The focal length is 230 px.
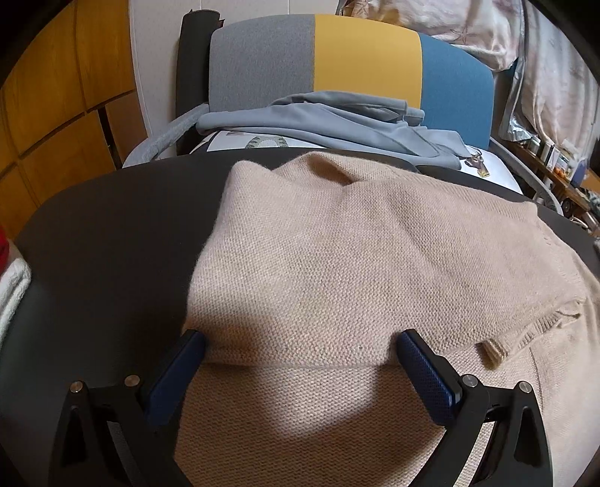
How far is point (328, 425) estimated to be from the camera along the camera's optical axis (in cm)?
8.2

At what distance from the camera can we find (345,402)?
0.089 meters

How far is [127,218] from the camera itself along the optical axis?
19.8cm

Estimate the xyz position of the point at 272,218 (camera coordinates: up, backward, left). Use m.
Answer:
(0.026, -0.136, 0.016)

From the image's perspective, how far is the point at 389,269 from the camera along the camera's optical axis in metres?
0.118

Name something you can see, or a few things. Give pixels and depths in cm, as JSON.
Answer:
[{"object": "dark table", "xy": [112, 232], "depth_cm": 18.4}, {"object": "grey-blue garment", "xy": [337, 123], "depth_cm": 50.5}, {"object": "beige knit sweater", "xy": [337, 254], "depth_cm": 12.5}]

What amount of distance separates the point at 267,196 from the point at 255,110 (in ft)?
1.878

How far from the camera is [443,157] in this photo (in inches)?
18.08

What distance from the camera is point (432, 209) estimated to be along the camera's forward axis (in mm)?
134

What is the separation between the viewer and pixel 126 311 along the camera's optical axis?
127 millimetres

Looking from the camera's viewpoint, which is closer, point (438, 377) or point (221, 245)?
point (438, 377)

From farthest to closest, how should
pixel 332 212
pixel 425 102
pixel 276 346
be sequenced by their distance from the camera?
1. pixel 425 102
2. pixel 332 212
3. pixel 276 346

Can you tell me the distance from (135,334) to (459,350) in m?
0.195

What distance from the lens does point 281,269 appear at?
4.60 inches

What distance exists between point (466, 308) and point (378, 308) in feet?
0.174

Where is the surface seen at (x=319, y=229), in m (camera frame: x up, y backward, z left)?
(0.019, -0.137, -0.012)

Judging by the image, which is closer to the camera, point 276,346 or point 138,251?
point 276,346

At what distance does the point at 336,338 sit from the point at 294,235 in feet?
0.208
